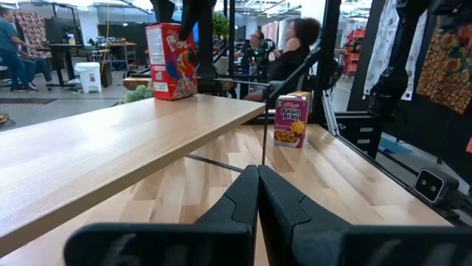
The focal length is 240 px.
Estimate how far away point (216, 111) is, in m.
0.362
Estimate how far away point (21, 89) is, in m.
4.231
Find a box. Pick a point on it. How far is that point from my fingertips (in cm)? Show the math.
Where the fingertips would meet: at (259, 177), depth ≈ 11.0 cm
Box: at (172, 69), depth ≈ 39.5 cm
Ahead = object depth - fingertip depth = 39.5 - 11.0 = 28.5 cm
Right of the fingertips ≈ -11.7 cm
Down from the fingertips ≈ -12.8 cm
Straight-line distance = √(ahead² + right² + down²) = √(28.5² + (-11.7)² + (-12.8)²) = 33.4 cm
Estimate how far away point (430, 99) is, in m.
2.294
